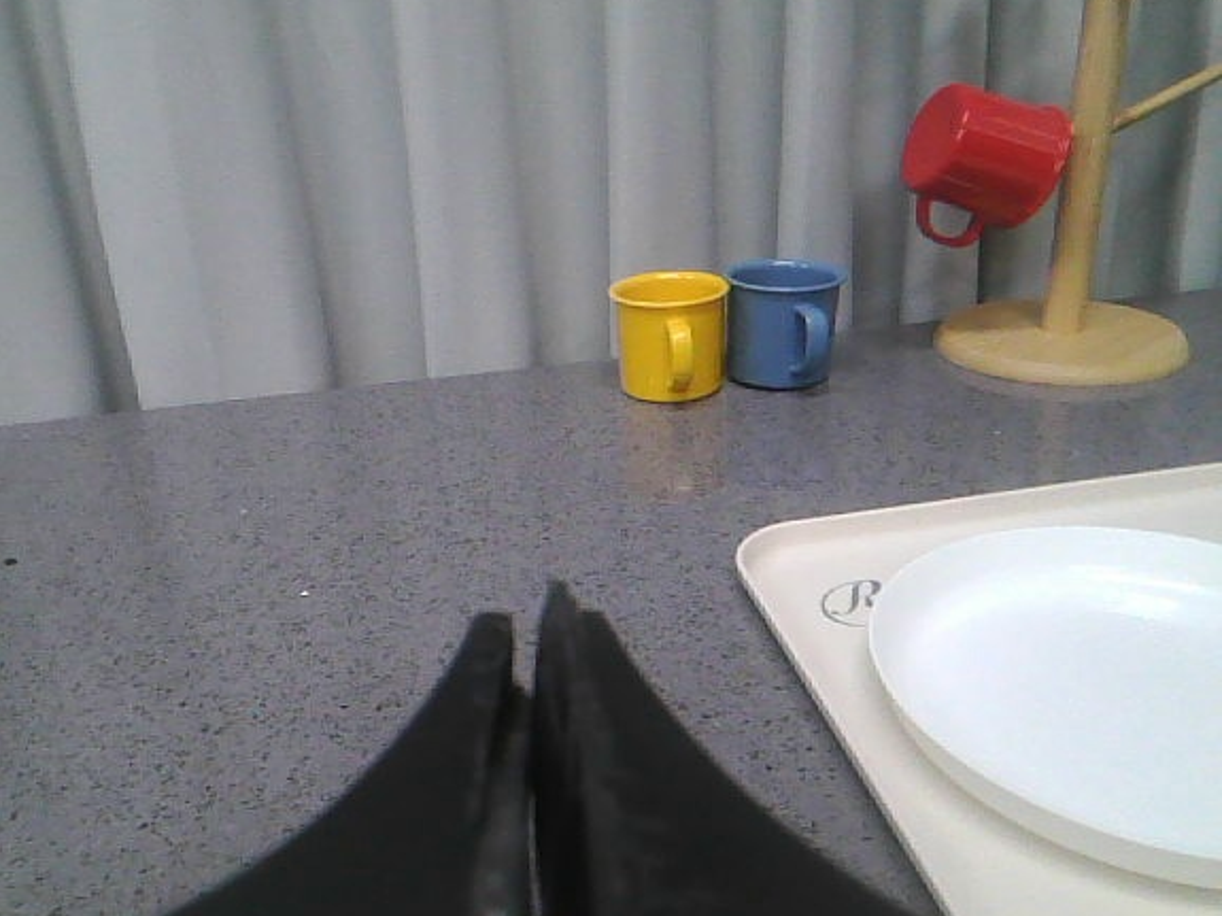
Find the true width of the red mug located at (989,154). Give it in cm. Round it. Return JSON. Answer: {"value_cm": 9}
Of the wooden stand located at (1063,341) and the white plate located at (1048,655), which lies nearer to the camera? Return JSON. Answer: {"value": "white plate"}
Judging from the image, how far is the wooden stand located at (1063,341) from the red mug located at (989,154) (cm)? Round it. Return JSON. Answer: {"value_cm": 15}
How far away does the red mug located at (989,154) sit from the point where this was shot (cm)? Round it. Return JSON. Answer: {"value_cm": 61}
